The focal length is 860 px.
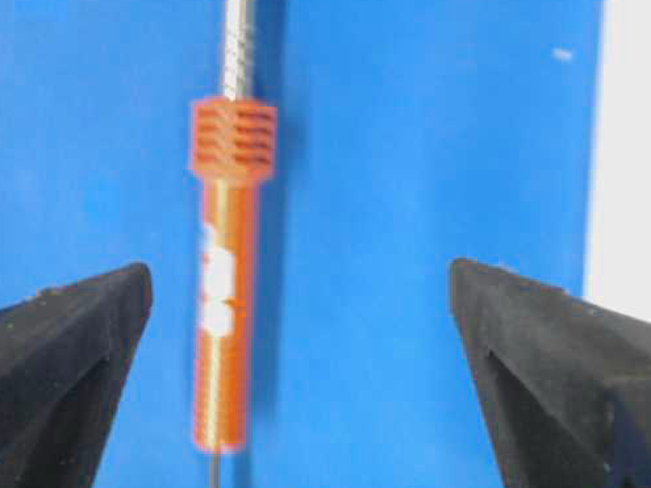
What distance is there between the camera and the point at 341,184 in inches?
10.38

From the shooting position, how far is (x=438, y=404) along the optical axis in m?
0.267

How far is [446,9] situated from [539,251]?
80 millimetres

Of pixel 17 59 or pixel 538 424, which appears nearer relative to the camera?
pixel 538 424

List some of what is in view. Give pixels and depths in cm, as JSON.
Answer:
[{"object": "blue table cover", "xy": [414, 115], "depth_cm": 26.4}, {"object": "soldering iron", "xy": [232, 279], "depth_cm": 24.3}]

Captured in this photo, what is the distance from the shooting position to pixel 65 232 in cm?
26.3

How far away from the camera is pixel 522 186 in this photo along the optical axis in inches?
10.55

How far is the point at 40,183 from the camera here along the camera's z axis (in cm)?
26.1

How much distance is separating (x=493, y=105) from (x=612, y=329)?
0.168 metres

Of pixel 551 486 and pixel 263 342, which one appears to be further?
pixel 263 342

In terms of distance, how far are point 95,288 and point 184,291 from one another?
0.426 ft

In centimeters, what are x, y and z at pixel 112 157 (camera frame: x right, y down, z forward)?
(-6.6, -2.7, 26.2)

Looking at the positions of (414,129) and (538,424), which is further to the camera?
(414,129)

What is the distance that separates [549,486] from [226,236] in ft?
0.454

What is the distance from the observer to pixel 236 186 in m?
0.239

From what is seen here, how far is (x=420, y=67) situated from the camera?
26.2 centimetres

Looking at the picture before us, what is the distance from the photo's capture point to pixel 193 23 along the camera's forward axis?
10.16 inches

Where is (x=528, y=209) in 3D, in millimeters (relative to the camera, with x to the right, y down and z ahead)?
(63, -11, 269)
